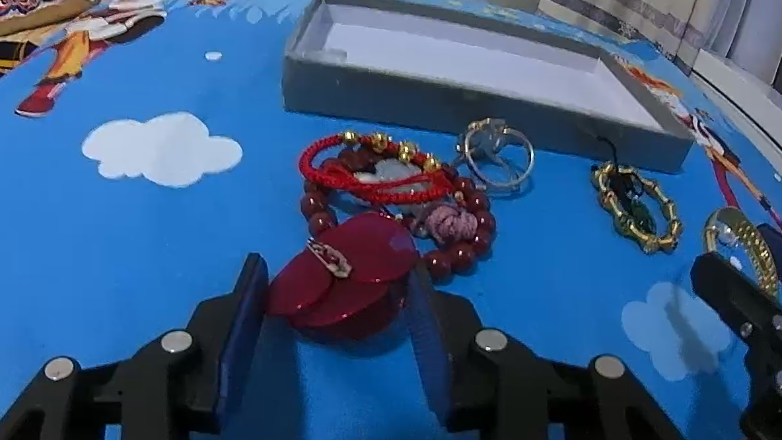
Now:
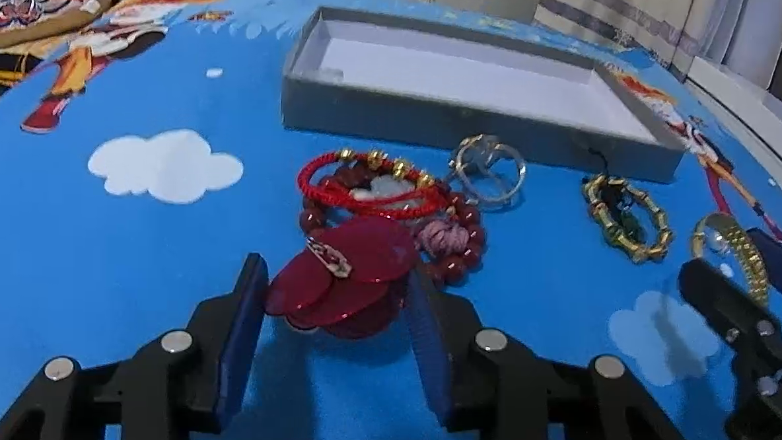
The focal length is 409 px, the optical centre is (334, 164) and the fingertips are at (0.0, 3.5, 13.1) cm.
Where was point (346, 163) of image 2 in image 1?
[349, 146]
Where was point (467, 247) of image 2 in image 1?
[476, 234]
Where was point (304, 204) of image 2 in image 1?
[306, 187]
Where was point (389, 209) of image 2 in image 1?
[395, 193]
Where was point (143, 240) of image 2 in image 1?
[138, 228]
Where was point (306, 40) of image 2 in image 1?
[308, 24]
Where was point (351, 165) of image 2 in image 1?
[354, 148]
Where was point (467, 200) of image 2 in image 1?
[476, 185]
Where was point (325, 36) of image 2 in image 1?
[327, 20]
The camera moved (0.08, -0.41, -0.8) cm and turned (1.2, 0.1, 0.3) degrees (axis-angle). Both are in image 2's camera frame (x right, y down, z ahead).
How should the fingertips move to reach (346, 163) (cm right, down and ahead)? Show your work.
In image 1: (349, 146)
Lens distortion: small
With the camera's turn undone = (349, 146) rotated by (-1.2, -0.1, -0.3) degrees = (348, 155)
Parallax in y = 155 - 163 = -8 px, too small to triangulate
Depth ~ 19.7 cm
Right of the camera = (x - centre x) * depth / focal length = (346 - 334) * 19.7 / 409 = 0.6 cm
Down from the camera = (y - centre y) * depth / focal length = (163 - 164) * 19.7 / 409 = 0.0 cm
From the fingertips = (right, down, depth) - fingertips = (0.6, 0.0, 19.7) - (0.0, 3.5, 13.1) = (0.6, -3.5, 6.6) cm
Would closing now pinch that exact spot? no
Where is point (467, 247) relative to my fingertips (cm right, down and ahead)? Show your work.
In image 1: (476, 234)
Lens distortion: small
With the camera's turn undone = (476, 234) rotated by (-1.2, -0.1, -0.3) degrees = (476, 242)
Parallax in x = 476 - 467 = 9 px, too small to triangulate
Depth ~ 16.2 cm
Right of the camera ~ 5.6 cm
Down from the camera ~ 3.5 cm
From the fingertips = (right, down, depth) - fingertips = (5.6, 3.5, 16.2) - (0.0, 3.5, 13.1) = (5.6, 0.0, 3.1) cm
Would closing now pinch that exact spot? no
